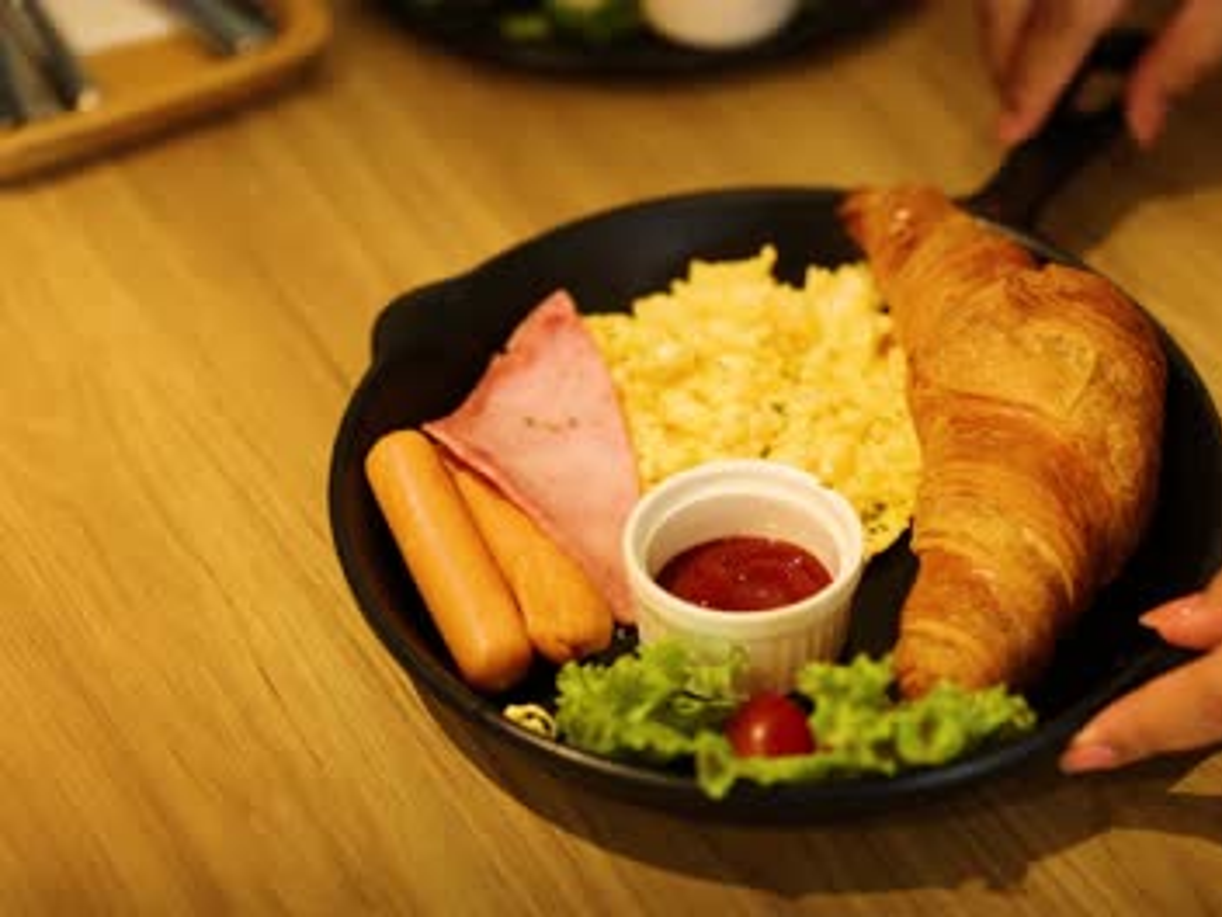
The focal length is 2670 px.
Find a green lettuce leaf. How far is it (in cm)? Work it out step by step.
Pixel: (838, 696)
Endpoints: (560, 706), (1029, 727)
Size in pixels = √((1029 − 560)² + (727 − 706)²) = 469 px
Actual size ≈ 11.6 cm
Distance = focal length × actual size ÷ size in pixels = 2670 × 11.6 ÷ 469 = 66.0 cm
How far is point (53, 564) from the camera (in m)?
0.760
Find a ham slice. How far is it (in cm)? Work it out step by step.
Pixel: (553, 442)
Endpoints: (515, 331), (626, 623)
Size in pixels = √((626 − 515)² + (623 − 331)²) = 312 px
Actual size ≈ 9.1 cm
Distance = focal length × actual size ÷ size in pixels = 2670 × 9.1 ÷ 312 = 77.9 cm
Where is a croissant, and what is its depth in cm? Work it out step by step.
Pixel: (1008, 435)
Endpoints: (984, 224), (1032, 682)
Size in pixels = √((1032 − 984)² + (682 − 224)²) = 461 px
Actual size ≈ 12.7 cm
Distance = focal length × actual size ÷ size in pixels = 2670 × 12.7 ÷ 461 = 73.6 cm
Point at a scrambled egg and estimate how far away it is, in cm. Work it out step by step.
Pixel: (768, 380)
Endpoints: (588, 317), (918, 449)
Size in pixels = √((918 − 588)² + (449 − 317)²) = 355 px
Actual size ≈ 10.6 cm
Distance = focal length × actual size ÷ size in pixels = 2670 × 10.6 ÷ 355 = 79.7 cm
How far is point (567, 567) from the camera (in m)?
0.740
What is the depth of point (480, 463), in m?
0.763
